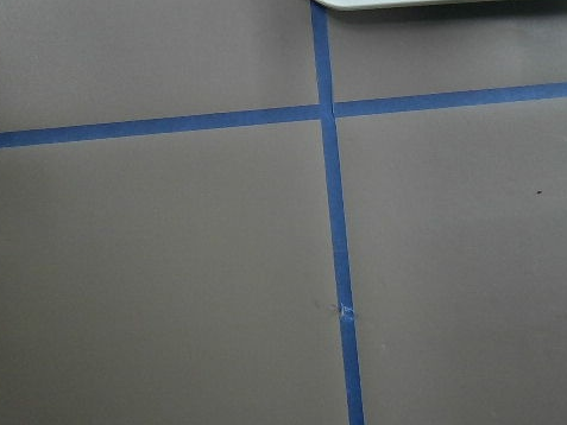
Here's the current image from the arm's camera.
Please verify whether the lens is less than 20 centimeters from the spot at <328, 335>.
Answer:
no
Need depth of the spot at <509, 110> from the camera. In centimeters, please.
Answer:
about 36.6 centimeters
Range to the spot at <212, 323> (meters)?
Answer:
about 0.369 meters
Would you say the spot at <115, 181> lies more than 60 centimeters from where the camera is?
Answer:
no
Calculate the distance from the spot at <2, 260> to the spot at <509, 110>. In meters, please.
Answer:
about 0.351 meters
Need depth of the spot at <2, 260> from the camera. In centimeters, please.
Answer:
about 37.1 centimeters
